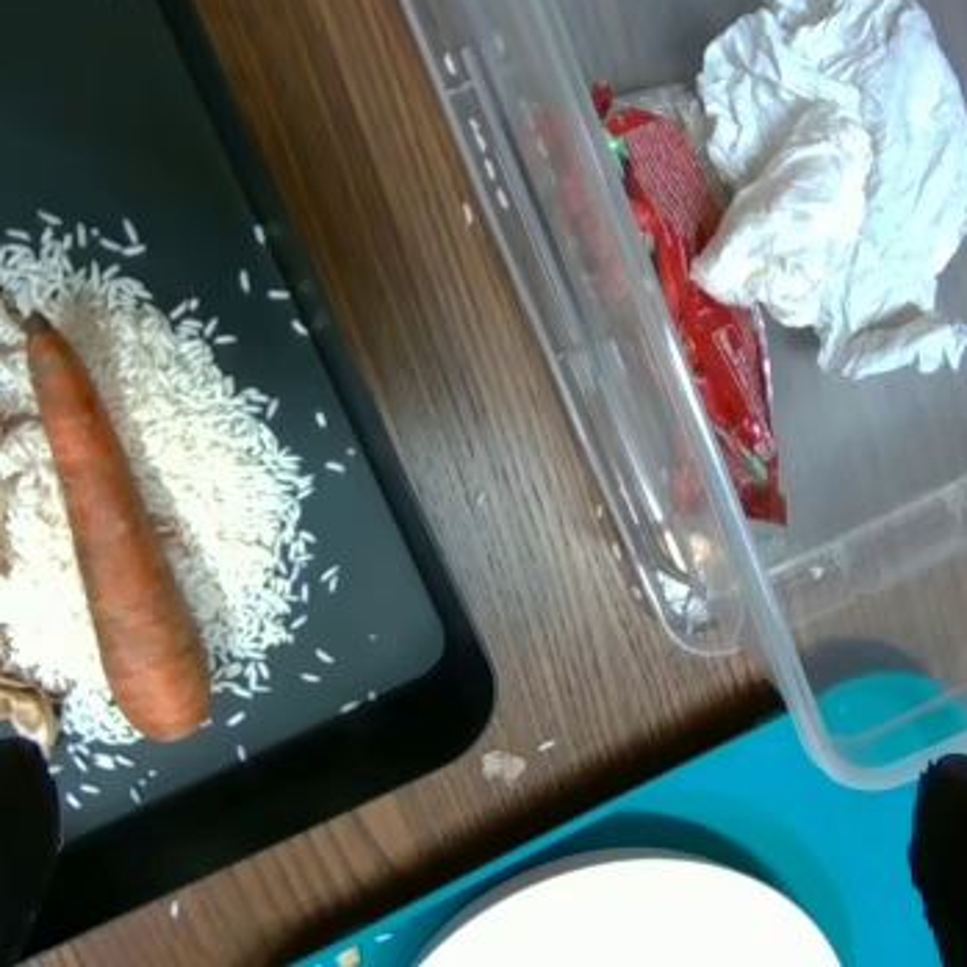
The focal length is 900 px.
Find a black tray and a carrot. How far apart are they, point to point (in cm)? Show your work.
Black tray: at (51, 84), depth ~ 24.6 cm
Carrot: at (148, 638), depth ~ 25.5 cm
Difference across the image ~ 15.6 cm
Depth difference = 25.5 - 24.6 = 0.9 cm
Straight-line distance = sqrt(difference across the image**2 + depth difference**2) = sqrt(15.6**2 + 0.9**2) = 15.6 cm
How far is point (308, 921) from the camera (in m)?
0.317
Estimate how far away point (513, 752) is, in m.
0.316
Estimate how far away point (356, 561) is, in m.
0.288
